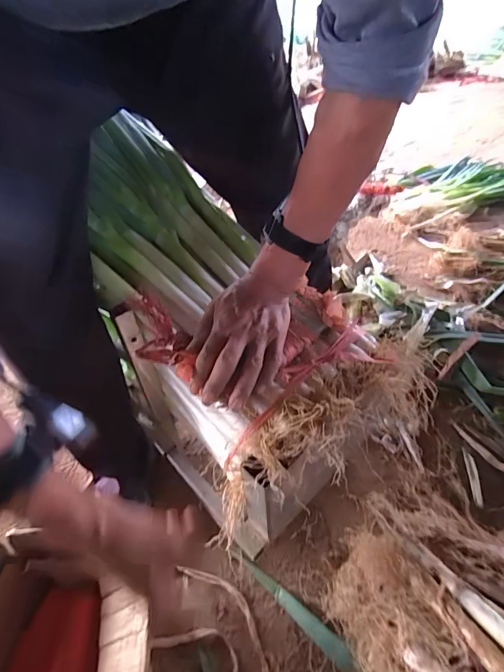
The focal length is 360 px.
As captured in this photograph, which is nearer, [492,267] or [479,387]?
[479,387]

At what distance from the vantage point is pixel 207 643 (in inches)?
22.79

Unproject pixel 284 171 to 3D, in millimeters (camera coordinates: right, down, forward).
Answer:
(53, -266, 589)

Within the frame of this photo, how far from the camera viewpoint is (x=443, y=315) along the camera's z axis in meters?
1.081

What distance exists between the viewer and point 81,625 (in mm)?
528

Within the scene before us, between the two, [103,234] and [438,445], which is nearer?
[103,234]

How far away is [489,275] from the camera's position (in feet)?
4.050

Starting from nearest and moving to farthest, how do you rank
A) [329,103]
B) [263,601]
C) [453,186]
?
[329,103] < [263,601] < [453,186]

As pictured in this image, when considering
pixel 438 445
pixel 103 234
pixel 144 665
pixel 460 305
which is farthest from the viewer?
pixel 460 305

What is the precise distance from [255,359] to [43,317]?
0.256m

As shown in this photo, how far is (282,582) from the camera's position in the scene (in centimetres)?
63.2

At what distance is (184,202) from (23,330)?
336mm

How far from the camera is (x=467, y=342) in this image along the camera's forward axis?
96.2 cm

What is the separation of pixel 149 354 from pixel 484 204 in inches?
75.71

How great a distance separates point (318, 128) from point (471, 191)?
1.807 metres

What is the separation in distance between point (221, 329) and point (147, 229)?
25.7cm

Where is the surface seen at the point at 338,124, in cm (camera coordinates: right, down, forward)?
(7.9, -19.2, 33.1)

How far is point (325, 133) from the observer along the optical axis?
350mm

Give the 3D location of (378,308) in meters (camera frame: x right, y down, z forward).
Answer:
(0.401, -0.088, 1.160)

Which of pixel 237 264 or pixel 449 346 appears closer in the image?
pixel 237 264

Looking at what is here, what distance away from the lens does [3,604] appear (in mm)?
512

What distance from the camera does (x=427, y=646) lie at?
0.432 metres

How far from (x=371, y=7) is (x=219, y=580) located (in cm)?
77.0
